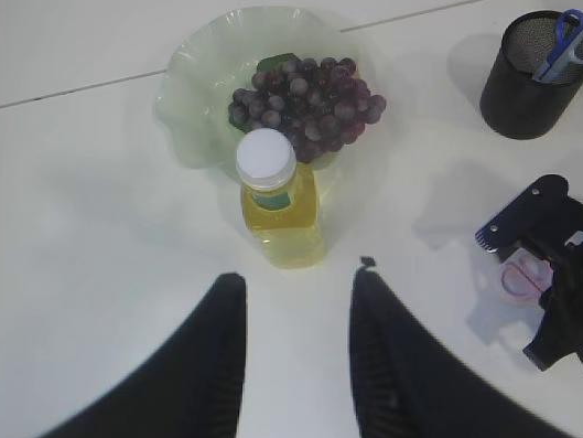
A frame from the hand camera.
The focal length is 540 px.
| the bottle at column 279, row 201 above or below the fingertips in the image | above |
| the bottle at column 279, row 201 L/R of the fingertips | left |
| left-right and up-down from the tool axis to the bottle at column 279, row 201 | left 1.1 centimeters and down 9.1 centimeters |
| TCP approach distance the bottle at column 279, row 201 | 26.6 centimeters |
